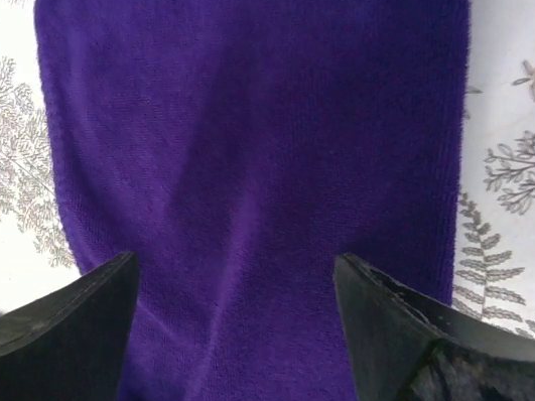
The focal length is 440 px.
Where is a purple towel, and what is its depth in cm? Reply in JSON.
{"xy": [254, 81], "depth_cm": 14.4}
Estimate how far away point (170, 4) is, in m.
0.15
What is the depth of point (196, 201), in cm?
16.7
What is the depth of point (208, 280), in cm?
17.5
